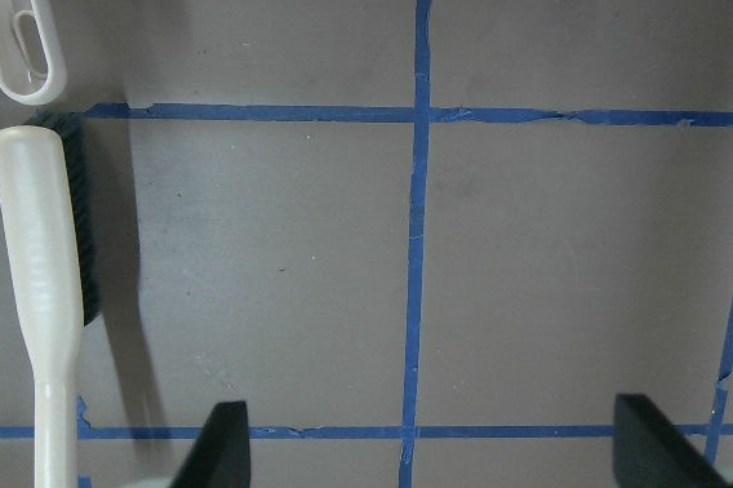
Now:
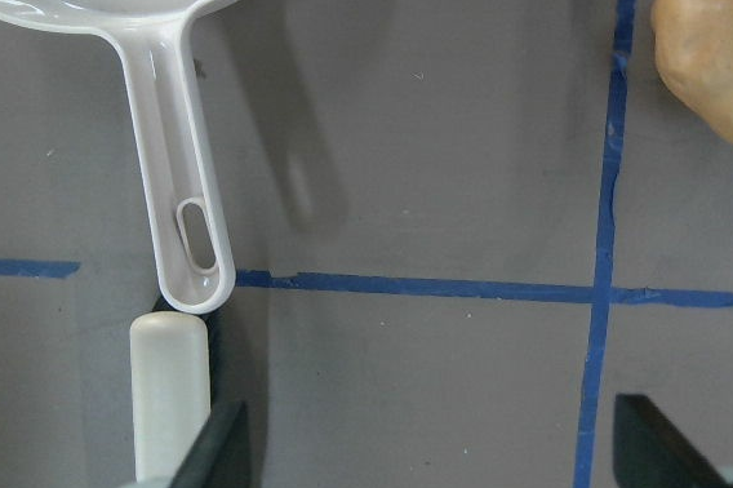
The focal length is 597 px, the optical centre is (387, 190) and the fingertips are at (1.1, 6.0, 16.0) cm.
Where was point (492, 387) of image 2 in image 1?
[333, 201]
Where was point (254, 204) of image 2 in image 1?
[108, 41]
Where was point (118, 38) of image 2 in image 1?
out of view
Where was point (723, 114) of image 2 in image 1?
out of view
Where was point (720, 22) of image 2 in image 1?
out of view
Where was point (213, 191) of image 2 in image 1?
[44, 6]
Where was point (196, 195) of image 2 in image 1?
[29, 8]
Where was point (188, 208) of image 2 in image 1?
[23, 19]
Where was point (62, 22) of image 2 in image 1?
out of view
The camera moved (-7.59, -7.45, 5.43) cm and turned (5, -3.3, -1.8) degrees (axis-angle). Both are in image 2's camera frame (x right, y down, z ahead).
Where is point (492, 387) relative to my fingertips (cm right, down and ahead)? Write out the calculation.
Same point in image 1: (333, 201)
Lens distortion: small
Without the rotation = (333, 201) rotated by (-5, 3.3, 1.8) degrees = (366, 252)
Shift in y = 252 - 387 = -135 px
Pixels from centre = 252 - 190 = 62 px
Depth = (focal length * move down - pixels from centre * move ahead) / shift = (597 * (-7.45) - 62 * 5.43) / (-135) = (-4447.65 - 336.66) / (-135) = -4784.31 / (-135) = 35.4 cm
Right of the camera = (x - centre x) * depth / focal length = (492 - 387) * 35.4 / 597 = 6.2 cm
Down from the camera = (y - centre y) * depth / focal length = (387 - 190) * 35.4 / 597 = 11.7 cm
From the fingertips = (right, down, depth) - fingertips = (6.2, 11.7, 35.4) - (1.1, 6.0, 16.0) = (5.1, 5.7, 19.4) cm
Between the fingers? no
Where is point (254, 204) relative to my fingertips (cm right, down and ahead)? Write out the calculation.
Same point in image 1: (108, 41)
Lens distortion: small
Without the rotation = (108, 41) rotated by (-5, 3.3, 1.8) degrees = (157, 90)
Shift in y = 90 - 204 = -114 px
Pixels from centre = 90 - 190 = -100 px
Depth = (focal length * move down - pixels from centre * move ahead) / shift = (597 * (-7.45) - (-100) * 5.43) / (-114) = (-4447.65 - (-543)) / (-114) = -3904.65 / (-114) = 34.3 cm
Right of the camera = (x - centre x) * depth / focal length = (254 - 387) * 34.3 / 597 = -7.6 cm
Down from the camera = (y - centre y) * depth / focal length = (204 - 190) * 34.3 / 597 = 0.8 cm
From the fingertips = (right, down, depth) - fingertips = (-7.6, 0.8, 34.3) - (1.1, 6.0, 16.0) = (-8.7, -5.2, 18.3) cm
Between the fingers? no
